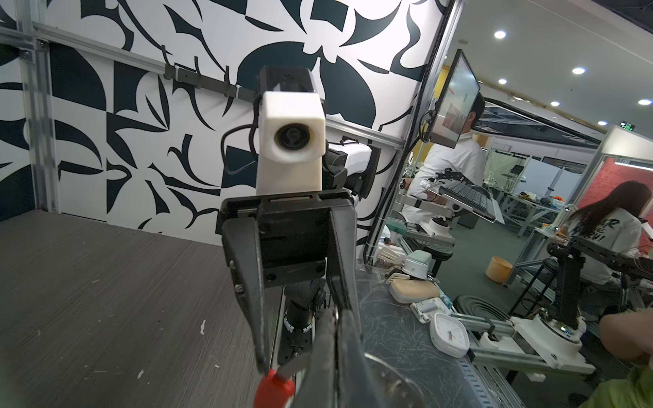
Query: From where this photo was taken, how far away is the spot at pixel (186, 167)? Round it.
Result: Looks like 0.71m.
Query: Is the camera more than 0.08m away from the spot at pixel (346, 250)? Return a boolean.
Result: True
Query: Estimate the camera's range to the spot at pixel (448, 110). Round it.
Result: Looks like 0.62m.
